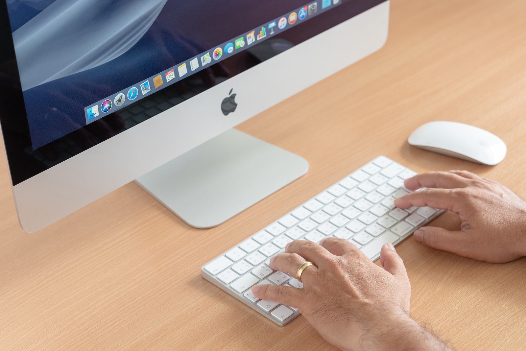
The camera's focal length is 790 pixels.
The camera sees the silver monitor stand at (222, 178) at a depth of 84.6 centimeters.
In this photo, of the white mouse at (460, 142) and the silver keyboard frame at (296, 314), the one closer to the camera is the silver keyboard frame.
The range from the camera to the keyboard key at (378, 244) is 75.0 centimeters.
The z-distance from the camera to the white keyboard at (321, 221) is 77.7 centimeters.
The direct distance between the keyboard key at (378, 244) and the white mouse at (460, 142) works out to 18.6 centimeters.
